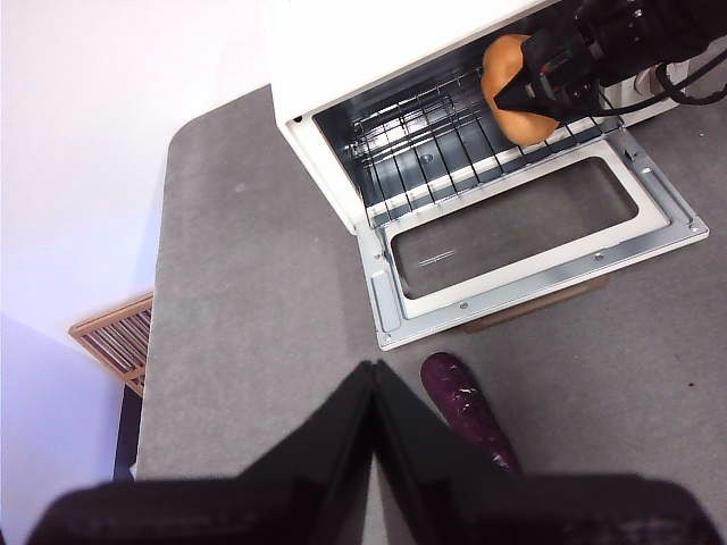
Operator: If the gripper's fingertips can go 11 inches, is the potato at x=503, y=65 too far away to reach in a straight line?
Robot: Yes
Operator: With the potato at x=503, y=65 as the goal, is the required motion of the oven at x=375, y=34 to the left or to the right in the image?
Robot: Right
Operator: gripper needs to avoid the purple vegetable at x=466, y=410 — move left or right?
Robot: Left
Operator: Would the gripper's fingertips pass the purple vegetable at x=466, y=410 on a forward move of 20 inches?
Robot: Yes
Operator: What vertical direction in the picture is the purple vegetable at x=466, y=410 from the oven at x=375, y=34, up or down?
Robot: Down
